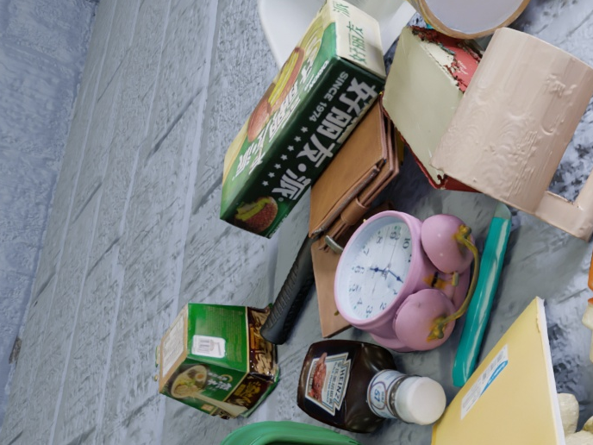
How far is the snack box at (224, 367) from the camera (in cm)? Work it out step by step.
Edge pixels: (155, 360), (277, 360)
Real span parallel to the image plane ≈ 14.2 cm
Apparent span = 277 - 155 = 122 px
Focal length ≈ 790 px
Depth = focal length * real span / apparent span = 790 * 14.2 / 122 = 92.0 cm
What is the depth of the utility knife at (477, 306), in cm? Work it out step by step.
Edge pixels: (505, 205), (458, 386)
Real span parallel to the image plane ≈ 14.7 cm
Apparent span = sqrt((505 - 458)^2 + (386 - 205)^2) = 187 px
Depth = focal length * real span / apparent span = 790 * 14.7 / 187 = 62.1 cm
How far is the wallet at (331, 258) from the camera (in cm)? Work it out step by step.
Edge pixels: (373, 208), (328, 337)
Real span parallel to the image plane ≈ 13.2 cm
Apparent span = sqrt((373 - 328)^2 + (337 - 208)^2) = 137 px
Depth = focal length * real span / apparent span = 790 * 13.2 / 137 = 76.1 cm
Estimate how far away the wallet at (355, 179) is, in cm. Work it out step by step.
Edge pixels: (392, 124), (308, 236)
Real span parallel to the image plane ≈ 13.5 cm
Apparent span = sqrt((392 - 308)^2 + (236 - 124)^2) = 140 px
Depth = focal length * real span / apparent span = 790 * 13.5 / 140 = 76.2 cm
